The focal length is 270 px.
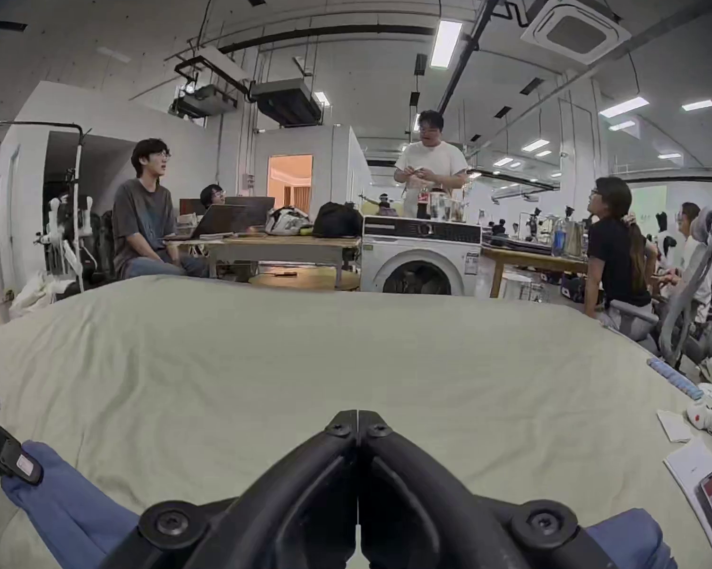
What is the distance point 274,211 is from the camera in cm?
127.8

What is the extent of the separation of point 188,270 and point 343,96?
799.3cm

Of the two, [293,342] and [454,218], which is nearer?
[293,342]

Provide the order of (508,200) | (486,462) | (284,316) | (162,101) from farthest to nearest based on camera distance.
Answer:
1. (508,200)
2. (162,101)
3. (284,316)
4. (486,462)

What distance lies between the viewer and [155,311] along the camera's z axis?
62.1cm

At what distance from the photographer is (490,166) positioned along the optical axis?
7.485 meters

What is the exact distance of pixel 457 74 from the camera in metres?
3.555

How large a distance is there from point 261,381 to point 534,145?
8336 millimetres

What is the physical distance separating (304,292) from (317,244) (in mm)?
231

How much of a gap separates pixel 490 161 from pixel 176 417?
9.424 metres

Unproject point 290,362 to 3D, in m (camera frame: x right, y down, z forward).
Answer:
(-0.114, 0.135, 0.447)

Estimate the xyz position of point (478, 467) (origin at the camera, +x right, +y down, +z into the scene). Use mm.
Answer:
(134, 198, 228)

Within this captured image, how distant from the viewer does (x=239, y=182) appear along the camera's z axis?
5408mm

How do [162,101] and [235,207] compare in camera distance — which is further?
[162,101]

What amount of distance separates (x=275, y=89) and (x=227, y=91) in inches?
54.14

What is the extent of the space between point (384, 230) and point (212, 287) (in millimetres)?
790

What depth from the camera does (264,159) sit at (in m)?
5.773

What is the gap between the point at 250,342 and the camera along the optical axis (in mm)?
508

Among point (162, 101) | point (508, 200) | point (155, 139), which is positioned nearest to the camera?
point (155, 139)

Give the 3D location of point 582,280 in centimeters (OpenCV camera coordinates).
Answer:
(324.8, -9.2, 296.3)

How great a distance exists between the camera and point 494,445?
0.258 meters

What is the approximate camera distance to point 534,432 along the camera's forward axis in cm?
26.8

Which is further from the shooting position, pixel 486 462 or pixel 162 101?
pixel 162 101
